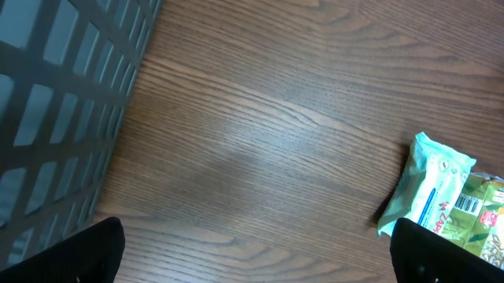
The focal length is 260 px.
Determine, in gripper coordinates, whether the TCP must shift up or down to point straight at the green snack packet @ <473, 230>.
Down.

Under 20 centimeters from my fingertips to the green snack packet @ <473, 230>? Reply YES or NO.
NO.

